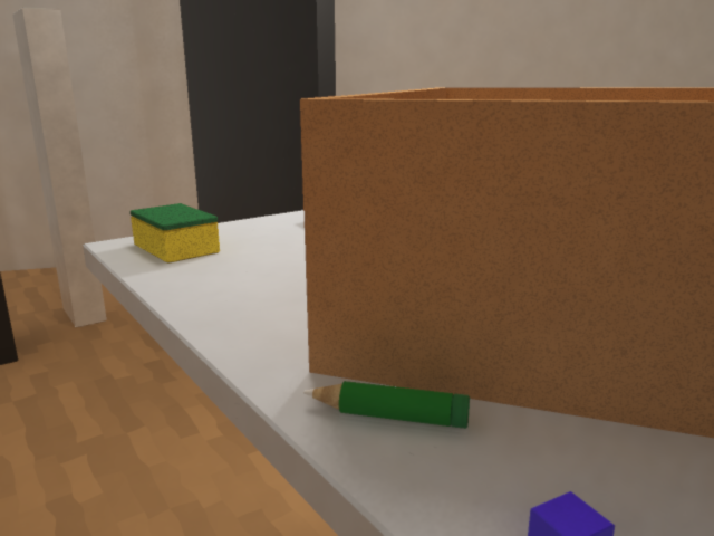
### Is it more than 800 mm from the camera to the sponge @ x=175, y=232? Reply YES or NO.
NO

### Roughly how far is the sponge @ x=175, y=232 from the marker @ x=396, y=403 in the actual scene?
About 366 mm

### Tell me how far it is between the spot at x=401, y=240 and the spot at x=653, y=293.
About 133 mm

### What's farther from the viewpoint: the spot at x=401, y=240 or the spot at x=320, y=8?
The spot at x=320, y=8

